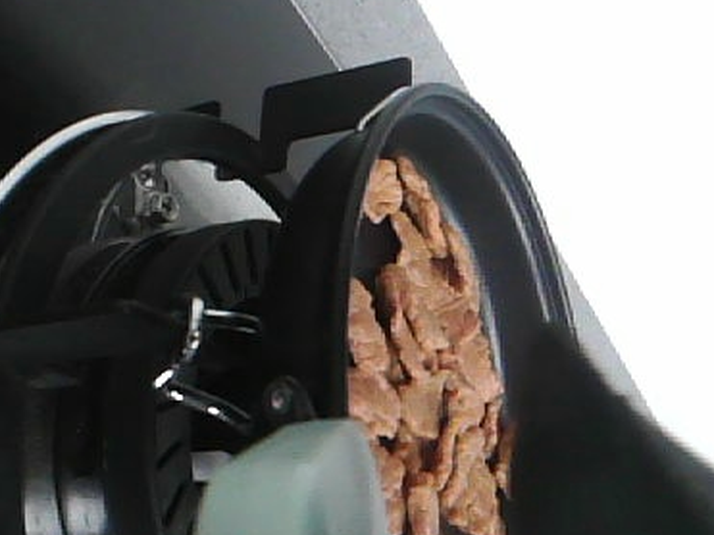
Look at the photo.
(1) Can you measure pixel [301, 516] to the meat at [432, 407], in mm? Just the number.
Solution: 164
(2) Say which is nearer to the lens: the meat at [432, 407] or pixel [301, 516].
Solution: pixel [301, 516]
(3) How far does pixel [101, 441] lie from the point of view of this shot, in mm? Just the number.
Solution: 203
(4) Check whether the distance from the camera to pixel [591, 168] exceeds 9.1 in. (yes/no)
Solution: Yes
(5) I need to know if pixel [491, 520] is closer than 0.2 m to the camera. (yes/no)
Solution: No
